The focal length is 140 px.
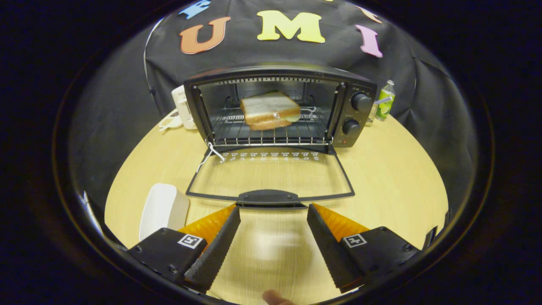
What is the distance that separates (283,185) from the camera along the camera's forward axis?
23.8 cm

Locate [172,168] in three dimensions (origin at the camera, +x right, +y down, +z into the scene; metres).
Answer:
(-0.237, 0.036, 0.248)

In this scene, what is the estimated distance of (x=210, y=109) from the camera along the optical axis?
0.24 meters

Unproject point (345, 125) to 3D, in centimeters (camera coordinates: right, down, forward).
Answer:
(13.5, -6.5, 23.1)

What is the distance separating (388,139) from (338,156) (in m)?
0.23

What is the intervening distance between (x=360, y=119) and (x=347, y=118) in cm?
3.3

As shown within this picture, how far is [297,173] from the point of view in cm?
26.0

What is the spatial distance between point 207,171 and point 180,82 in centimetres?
70.7

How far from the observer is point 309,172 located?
0.857ft

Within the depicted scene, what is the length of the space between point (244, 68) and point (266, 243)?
29.2 centimetres

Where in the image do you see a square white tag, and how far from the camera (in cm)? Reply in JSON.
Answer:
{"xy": [190, 241], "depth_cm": 5.8}

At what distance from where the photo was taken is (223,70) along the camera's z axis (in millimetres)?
163

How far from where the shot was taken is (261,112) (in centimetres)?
23.8

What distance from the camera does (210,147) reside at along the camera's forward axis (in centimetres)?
26.0

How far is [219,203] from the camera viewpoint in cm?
20.7

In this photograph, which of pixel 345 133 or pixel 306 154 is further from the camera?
pixel 306 154

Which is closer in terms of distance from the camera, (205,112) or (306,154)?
(205,112)
